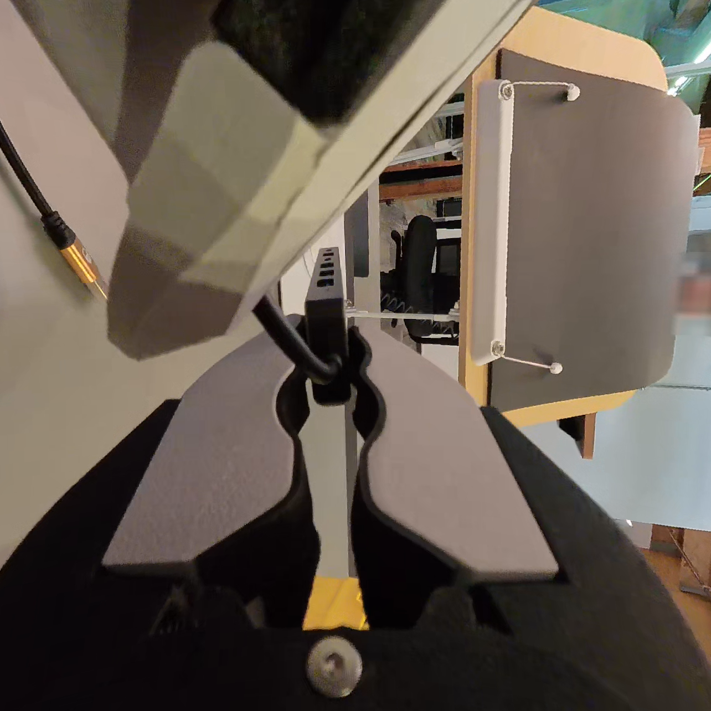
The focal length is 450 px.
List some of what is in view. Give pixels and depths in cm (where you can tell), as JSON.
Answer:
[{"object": "black cable", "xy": [289, 340]}, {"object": "hub", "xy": [326, 289], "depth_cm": 11.9}]

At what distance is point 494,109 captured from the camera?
336 mm

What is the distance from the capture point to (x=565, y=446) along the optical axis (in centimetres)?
453.6

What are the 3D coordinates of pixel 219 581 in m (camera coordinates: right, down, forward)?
(-0.019, 0.032, 0.062)

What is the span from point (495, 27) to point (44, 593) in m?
0.100

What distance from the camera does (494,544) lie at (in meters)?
0.068

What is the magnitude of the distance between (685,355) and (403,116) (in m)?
5.060

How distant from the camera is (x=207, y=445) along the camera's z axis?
0.081 metres

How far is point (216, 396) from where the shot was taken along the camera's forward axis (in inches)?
3.67

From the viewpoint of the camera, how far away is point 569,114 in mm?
390

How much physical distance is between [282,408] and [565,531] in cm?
5.5

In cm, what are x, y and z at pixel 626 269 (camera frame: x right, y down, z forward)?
(26.2, -8.3, 45.2)

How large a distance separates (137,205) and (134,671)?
0.172 feet

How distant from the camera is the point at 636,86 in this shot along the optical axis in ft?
1.387

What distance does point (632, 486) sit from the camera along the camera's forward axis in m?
4.454
